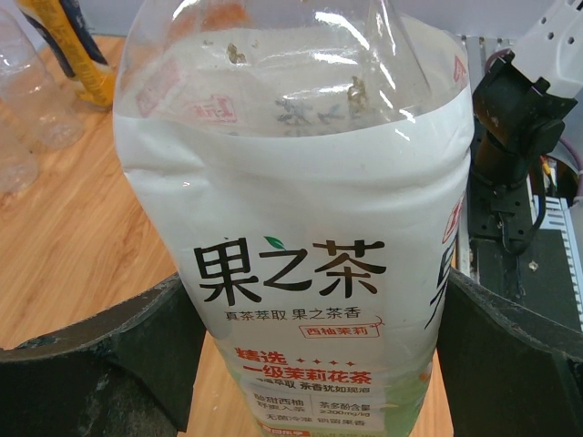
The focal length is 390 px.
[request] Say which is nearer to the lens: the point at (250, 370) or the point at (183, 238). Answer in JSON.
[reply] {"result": "point at (183, 238)"}
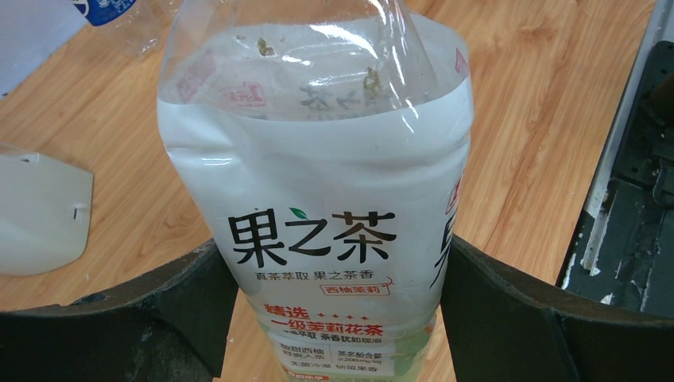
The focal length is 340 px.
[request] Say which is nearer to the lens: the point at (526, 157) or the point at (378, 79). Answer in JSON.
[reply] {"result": "point at (378, 79)"}
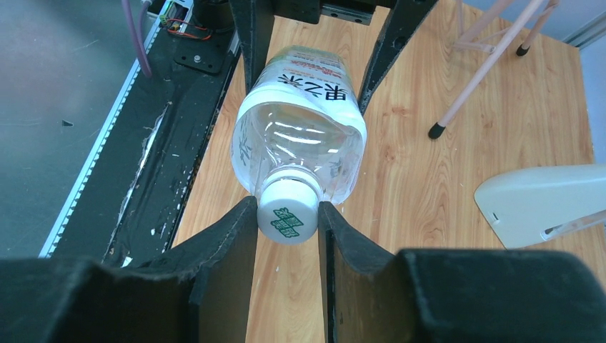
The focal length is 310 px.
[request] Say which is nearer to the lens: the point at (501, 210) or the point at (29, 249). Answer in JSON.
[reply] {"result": "point at (29, 249)"}
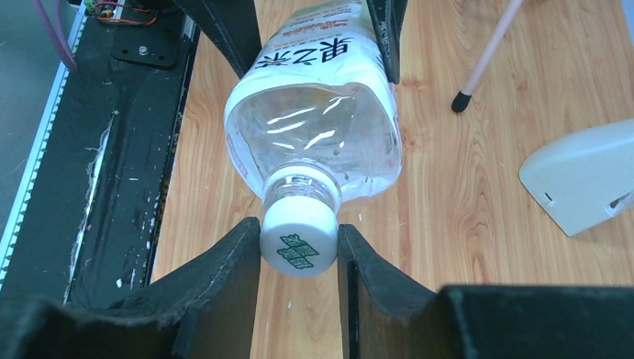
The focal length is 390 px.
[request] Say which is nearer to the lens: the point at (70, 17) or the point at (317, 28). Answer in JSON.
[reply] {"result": "point at (317, 28)"}
